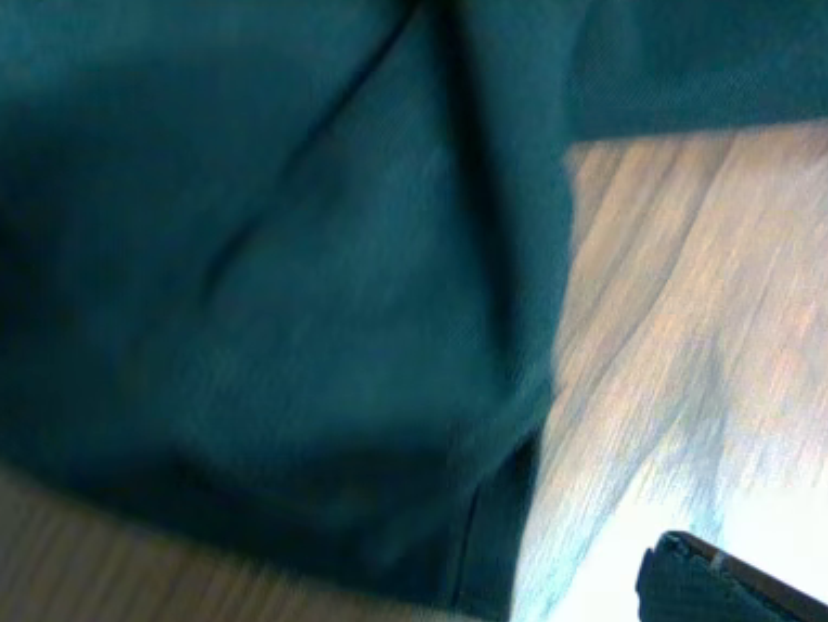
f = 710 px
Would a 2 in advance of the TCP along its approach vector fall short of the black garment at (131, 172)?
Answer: Yes.
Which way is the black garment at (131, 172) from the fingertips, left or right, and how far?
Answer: Left 4.0 cm.
